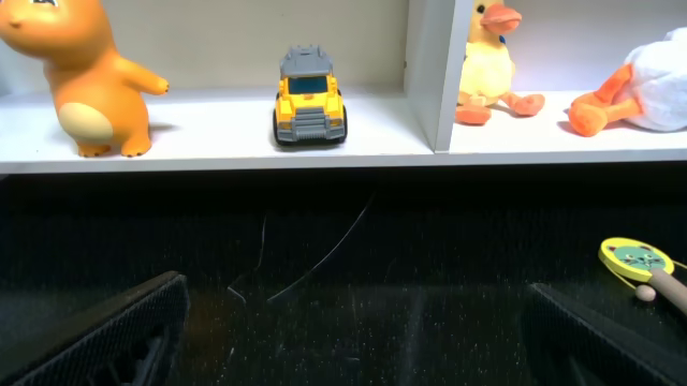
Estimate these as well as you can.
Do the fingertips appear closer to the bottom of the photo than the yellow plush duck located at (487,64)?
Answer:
Yes.
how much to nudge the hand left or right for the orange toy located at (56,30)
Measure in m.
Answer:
Roughly 0.211 m left.
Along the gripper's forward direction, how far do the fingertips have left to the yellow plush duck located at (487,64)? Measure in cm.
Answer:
Estimated 29.4 cm.
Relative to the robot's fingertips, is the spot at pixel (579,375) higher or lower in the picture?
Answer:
In the picture, the spot at pixel (579,375) appears lower than the robot's fingertips.
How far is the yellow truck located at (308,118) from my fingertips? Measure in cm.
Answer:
About 21.0 cm from the yellow truck located at (308,118).
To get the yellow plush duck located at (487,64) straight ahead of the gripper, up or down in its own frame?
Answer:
For pointing at the yellow plush duck located at (487,64), the required vertical shift in the end effector's frame is up.
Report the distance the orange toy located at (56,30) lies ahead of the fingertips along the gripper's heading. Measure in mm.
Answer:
Close to 188 mm.
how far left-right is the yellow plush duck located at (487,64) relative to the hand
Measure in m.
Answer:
0.128 m right, more or less.
